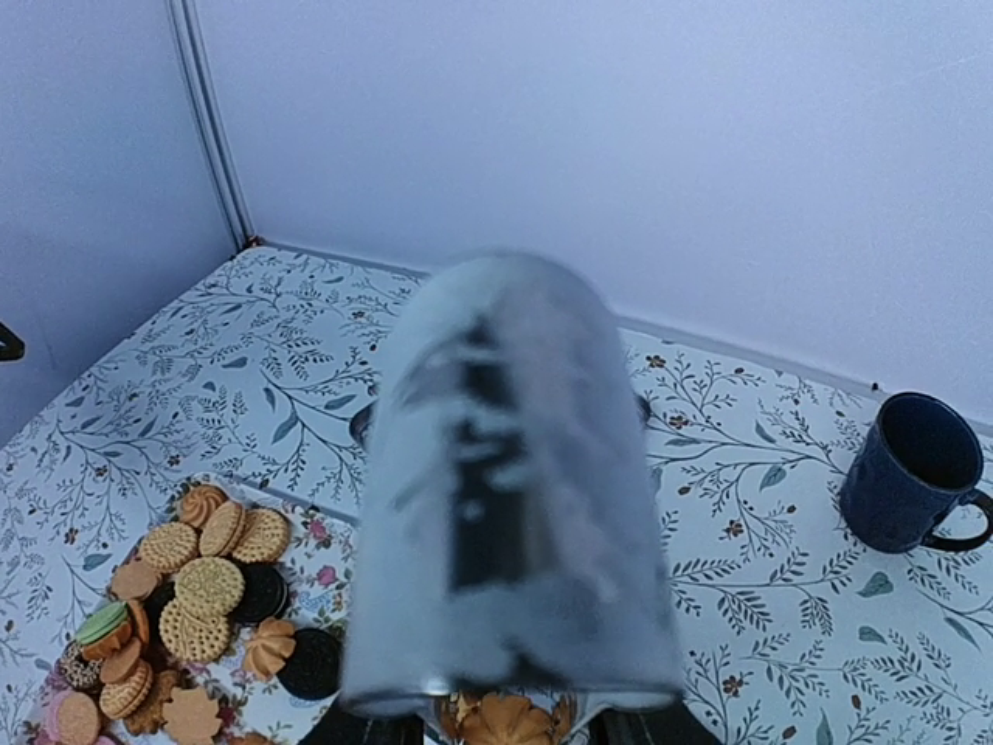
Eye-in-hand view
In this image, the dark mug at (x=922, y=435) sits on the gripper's right.
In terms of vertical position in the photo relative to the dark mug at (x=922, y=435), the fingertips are further down.
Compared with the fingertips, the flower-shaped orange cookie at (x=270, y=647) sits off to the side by 136 millimeters to the left.
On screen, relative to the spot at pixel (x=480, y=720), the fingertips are higher.
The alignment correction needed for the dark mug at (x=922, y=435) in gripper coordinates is 310 millimeters to the right and 84 millimeters down.
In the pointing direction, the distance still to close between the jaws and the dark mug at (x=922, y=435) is 187 millimeters.
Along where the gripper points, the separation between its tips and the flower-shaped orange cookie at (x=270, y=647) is 107 millimeters.
